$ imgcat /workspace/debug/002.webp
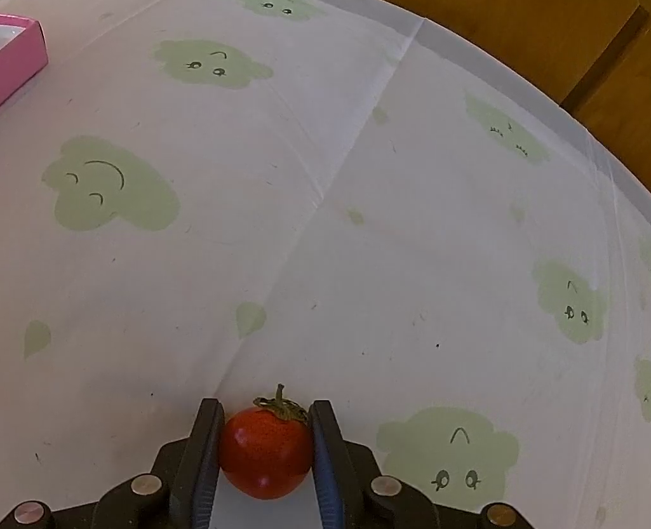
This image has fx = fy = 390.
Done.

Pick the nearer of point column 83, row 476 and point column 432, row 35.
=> Point column 83, row 476.
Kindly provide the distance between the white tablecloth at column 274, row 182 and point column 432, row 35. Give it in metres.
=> 0.221 m.
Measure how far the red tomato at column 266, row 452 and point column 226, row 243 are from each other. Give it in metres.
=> 0.078 m.
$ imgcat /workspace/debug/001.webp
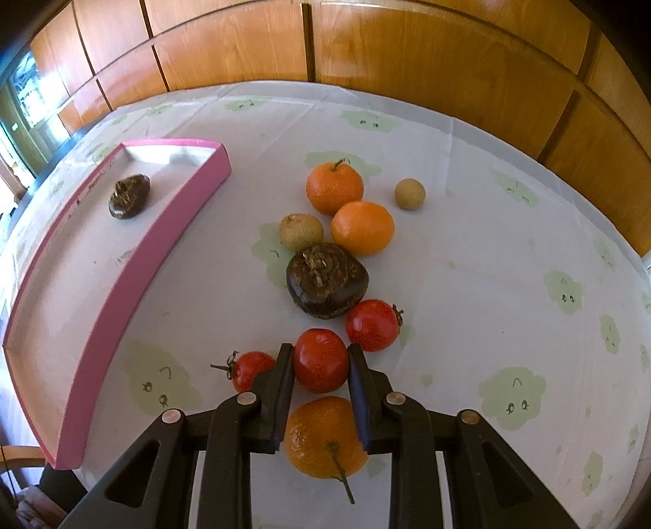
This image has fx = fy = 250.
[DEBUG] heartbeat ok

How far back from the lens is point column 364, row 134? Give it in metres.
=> 0.221 m.
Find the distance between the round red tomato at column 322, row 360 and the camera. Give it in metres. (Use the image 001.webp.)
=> 0.099 m.
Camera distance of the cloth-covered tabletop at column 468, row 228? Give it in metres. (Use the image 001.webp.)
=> 0.171 m.
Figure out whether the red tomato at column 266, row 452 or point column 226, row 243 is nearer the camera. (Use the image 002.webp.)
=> The red tomato at column 266, row 452.
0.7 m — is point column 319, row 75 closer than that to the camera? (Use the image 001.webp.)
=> Yep.
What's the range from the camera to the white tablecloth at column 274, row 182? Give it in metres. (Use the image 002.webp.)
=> 0.162 m.
